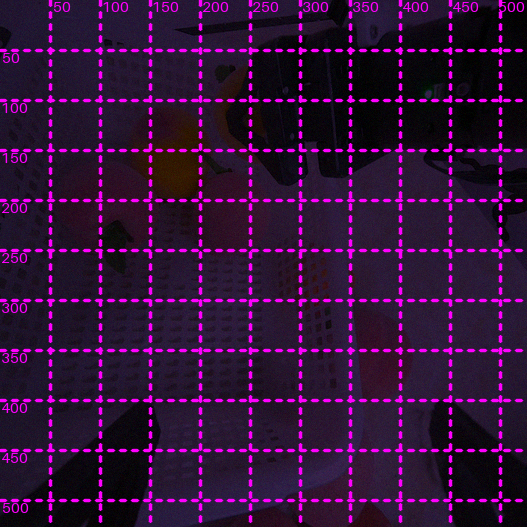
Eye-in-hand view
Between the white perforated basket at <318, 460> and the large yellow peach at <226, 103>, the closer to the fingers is the white perforated basket.
